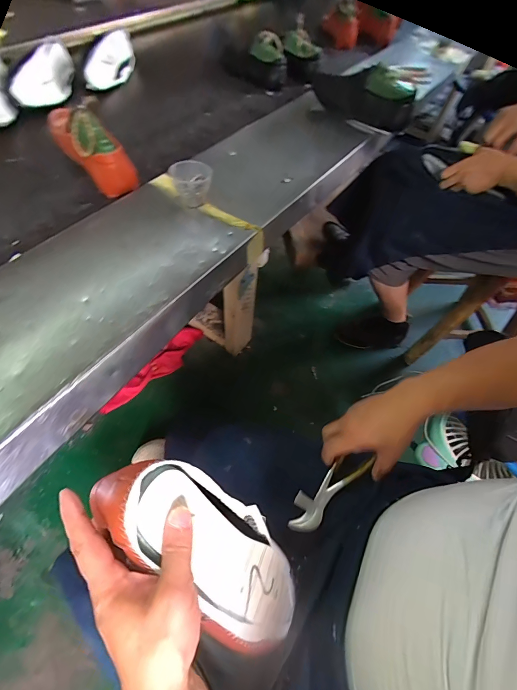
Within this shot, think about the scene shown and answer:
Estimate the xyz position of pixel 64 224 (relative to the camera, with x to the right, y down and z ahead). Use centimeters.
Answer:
(-34.3, -21.2, 57.5)

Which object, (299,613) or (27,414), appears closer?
(27,414)

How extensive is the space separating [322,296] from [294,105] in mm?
715

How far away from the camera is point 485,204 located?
848 millimetres

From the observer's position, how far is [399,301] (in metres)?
1.104

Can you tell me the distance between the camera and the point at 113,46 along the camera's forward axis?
83.8 cm

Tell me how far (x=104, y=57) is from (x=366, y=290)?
114.6 cm

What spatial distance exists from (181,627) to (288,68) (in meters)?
1.136

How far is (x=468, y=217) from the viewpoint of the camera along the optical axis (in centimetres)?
86.8

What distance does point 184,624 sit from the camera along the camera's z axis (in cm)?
22.6

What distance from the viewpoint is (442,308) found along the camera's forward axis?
1471mm

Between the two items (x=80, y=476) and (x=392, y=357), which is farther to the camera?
(x=392, y=357)

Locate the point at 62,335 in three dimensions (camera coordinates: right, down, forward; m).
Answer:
(-0.241, -0.012, 0.401)

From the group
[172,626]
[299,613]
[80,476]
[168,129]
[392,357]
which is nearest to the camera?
[172,626]

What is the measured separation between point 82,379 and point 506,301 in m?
1.066

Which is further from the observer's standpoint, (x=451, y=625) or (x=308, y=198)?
(x=308, y=198)

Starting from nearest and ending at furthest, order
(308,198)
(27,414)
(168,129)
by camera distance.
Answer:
(27,414) < (308,198) < (168,129)

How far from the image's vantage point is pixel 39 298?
42.1cm

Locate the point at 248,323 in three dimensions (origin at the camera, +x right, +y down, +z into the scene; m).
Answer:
(-0.032, -0.068, 1.039)

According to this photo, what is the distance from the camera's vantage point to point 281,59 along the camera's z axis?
85.2cm

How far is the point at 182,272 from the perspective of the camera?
464 millimetres

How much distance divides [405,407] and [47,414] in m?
0.416

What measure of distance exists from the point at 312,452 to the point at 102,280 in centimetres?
38.3
